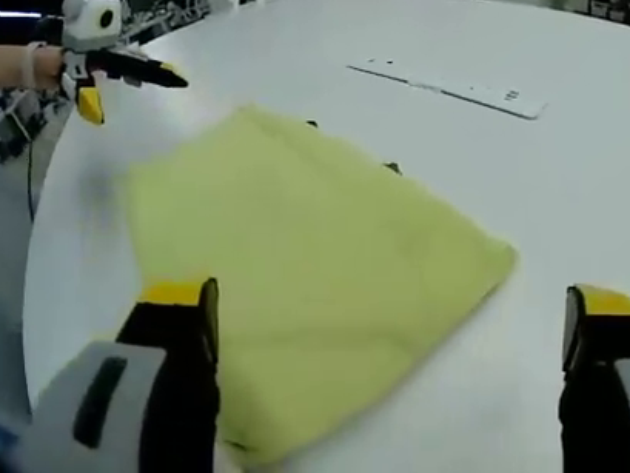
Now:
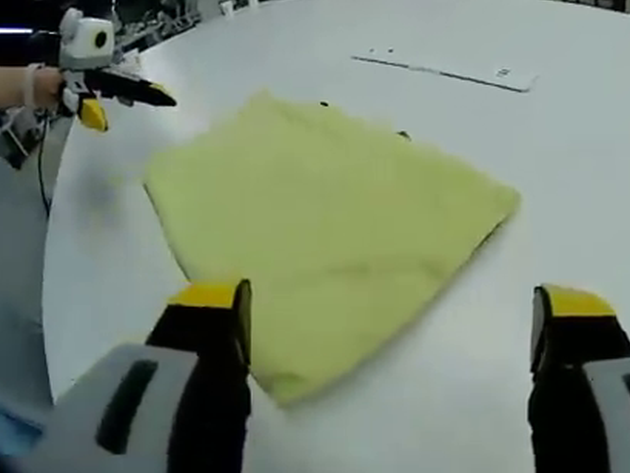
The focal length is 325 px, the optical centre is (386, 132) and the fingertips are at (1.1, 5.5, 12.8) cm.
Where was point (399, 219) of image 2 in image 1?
[377, 277]
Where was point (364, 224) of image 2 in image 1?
[338, 277]
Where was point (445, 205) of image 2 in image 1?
[430, 264]
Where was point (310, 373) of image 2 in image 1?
[272, 443]
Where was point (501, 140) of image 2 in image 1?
[501, 181]
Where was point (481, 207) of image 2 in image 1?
[470, 267]
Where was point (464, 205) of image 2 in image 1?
[450, 264]
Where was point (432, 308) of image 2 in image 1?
[409, 380]
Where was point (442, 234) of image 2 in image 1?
[423, 299]
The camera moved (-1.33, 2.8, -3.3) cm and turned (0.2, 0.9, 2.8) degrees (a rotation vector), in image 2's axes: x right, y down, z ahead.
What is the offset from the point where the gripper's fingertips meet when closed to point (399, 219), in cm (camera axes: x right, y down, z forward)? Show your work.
Same point in image 1: (377, 277)
Lens distortion: too large to triangulate
Depth ≈ 21.3 cm
Right of the camera ≈ 0.9 cm
Down from the camera ≈ 5.9 cm
Offset = (right, down, depth) − fingertips = (0.9, 5.9, 21.3) − (1.1, 5.5, 12.8) = (-0.2, 0.4, 8.5) cm
Would the fingertips close on that exact spot? no
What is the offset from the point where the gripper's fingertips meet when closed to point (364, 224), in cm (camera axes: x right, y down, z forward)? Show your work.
Same point in image 1: (338, 277)
Lens distortion: too large to triangulate
Depth ≈ 21.8 cm
Right of the camera ≈ -1.5 cm
Down from the camera ≈ 6.4 cm
Offset = (right, down, depth) − fingertips = (-1.5, 6.4, 21.8) − (1.1, 5.5, 12.8) = (-2.6, 0.9, 9.0) cm
Would the fingertips close on that exact spot? no
